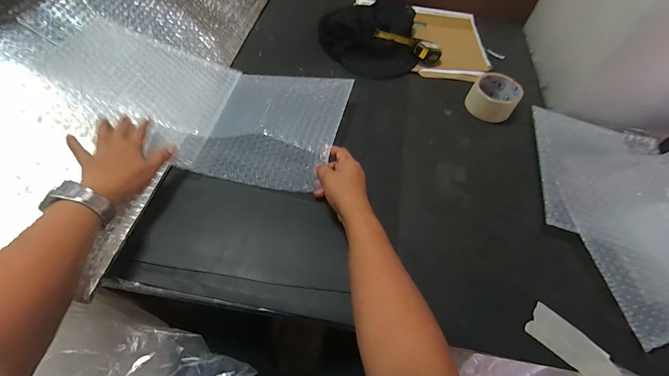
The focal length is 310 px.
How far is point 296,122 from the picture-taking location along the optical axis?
48.7 cm

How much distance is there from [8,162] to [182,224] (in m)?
0.22

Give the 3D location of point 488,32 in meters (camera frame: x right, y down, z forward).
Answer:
(0.378, -0.382, 0.766)

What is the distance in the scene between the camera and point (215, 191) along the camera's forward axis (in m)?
0.47

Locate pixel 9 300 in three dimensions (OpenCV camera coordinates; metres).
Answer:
(-0.263, 0.091, 0.252)

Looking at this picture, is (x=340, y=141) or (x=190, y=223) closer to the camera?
(x=190, y=223)

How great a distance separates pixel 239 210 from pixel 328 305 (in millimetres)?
185

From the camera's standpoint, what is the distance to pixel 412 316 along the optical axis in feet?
0.99

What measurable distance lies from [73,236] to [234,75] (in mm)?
382

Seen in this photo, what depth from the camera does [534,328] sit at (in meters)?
0.39

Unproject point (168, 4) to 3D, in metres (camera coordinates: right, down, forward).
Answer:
(-0.331, -0.365, 0.623)

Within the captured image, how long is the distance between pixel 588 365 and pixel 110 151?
0.66 m

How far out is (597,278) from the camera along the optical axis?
0.40 meters

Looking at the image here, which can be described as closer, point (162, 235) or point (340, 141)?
point (162, 235)

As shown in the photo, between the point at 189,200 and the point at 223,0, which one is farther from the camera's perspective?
the point at 223,0

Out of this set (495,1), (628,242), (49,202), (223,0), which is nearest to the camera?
(49,202)

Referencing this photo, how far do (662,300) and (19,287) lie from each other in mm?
690

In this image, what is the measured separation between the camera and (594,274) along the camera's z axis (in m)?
0.41

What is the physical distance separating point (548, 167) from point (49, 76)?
2.504 feet

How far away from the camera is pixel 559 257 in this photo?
426mm

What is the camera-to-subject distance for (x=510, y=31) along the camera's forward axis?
76.8 centimetres

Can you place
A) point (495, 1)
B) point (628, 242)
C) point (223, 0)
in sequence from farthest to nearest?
point (495, 1), point (223, 0), point (628, 242)

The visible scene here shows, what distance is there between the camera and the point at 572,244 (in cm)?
42.7
